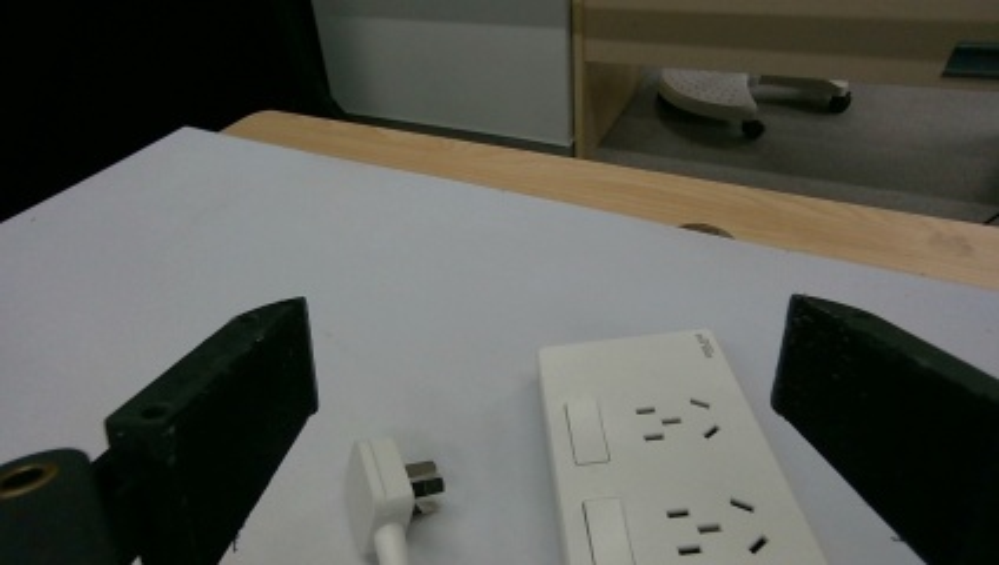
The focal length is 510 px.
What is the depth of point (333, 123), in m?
0.579
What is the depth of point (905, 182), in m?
1.378
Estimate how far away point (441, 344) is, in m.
0.289
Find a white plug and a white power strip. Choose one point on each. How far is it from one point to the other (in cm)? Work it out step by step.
White plug: pixel (389, 486), depth ~ 19.3 cm
White power strip: pixel (670, 486), depth ~ 19.2 cm
Offset in the image plane ~ 10.6 cm
Depth offset = 19.3 - 19.2 = 0.1 cm
Total distance = sqrt(offset in the image plane**2 + depth offset**2) = sqrt(10.6**2 + 0.1**2) = 10.6 cm
